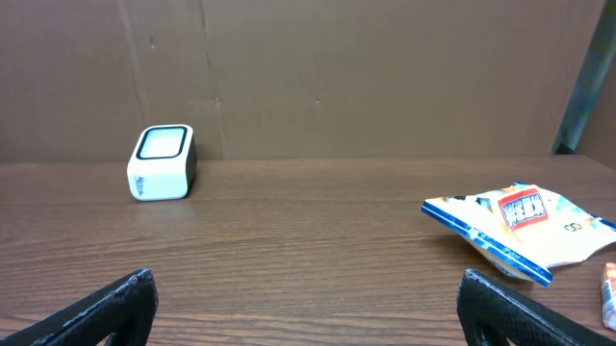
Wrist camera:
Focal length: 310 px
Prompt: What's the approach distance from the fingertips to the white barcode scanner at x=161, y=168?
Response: 37 cm ahead.

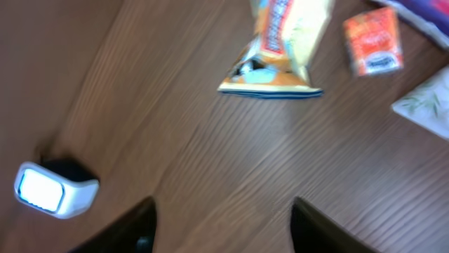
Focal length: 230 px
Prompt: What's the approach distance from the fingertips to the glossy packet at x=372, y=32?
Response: 24 cm ahead.

